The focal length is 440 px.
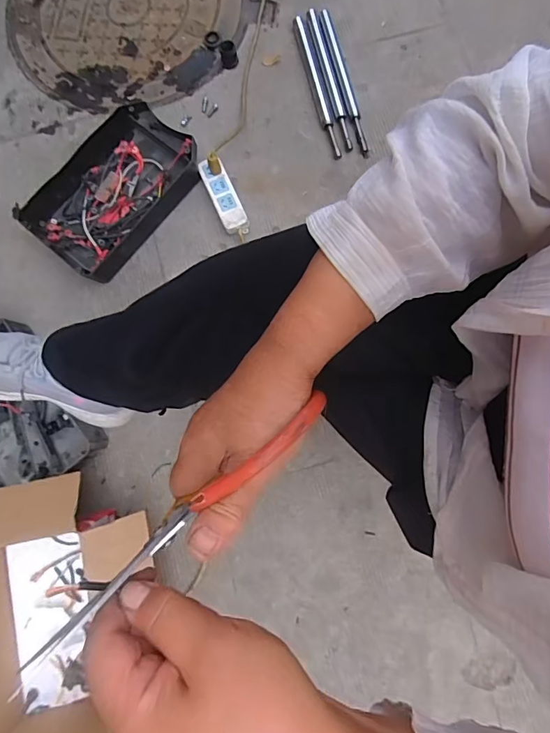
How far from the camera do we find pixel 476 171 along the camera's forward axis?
24.8cm

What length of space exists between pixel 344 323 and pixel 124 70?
1.09m

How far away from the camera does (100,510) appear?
36.78 inches

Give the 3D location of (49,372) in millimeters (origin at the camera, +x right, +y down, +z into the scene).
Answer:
(-269, -1, 565)

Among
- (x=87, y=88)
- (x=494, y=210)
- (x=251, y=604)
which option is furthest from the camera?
(x=87, y=88)

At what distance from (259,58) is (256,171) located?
0.28 meters

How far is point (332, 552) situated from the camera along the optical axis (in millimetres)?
893

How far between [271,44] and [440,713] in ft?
4.58

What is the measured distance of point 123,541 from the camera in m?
0.83

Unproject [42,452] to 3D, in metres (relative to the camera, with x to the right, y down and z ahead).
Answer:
(-0.450, 0.155, 0.943)

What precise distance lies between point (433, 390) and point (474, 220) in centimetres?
20.7

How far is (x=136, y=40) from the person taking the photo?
100.1 centimetres

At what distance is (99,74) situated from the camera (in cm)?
101.0

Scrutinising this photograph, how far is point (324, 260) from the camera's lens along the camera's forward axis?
0.27m

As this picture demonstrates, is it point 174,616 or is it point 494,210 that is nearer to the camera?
point 174,616

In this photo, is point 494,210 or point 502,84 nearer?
point 502,84

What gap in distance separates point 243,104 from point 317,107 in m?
0.17

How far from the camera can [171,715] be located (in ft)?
0.71

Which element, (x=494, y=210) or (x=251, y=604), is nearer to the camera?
(x=494, y=210)

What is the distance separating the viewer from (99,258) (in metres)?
0.93

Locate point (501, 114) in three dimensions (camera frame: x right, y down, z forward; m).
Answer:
(0.133, -0.148, 0.228)

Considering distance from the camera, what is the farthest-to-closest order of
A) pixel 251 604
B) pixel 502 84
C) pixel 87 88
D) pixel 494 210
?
1. pixel 87 88
2. pixel 251 604
3. pixel 494 210
4. pixel 502 84

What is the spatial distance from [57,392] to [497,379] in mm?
520
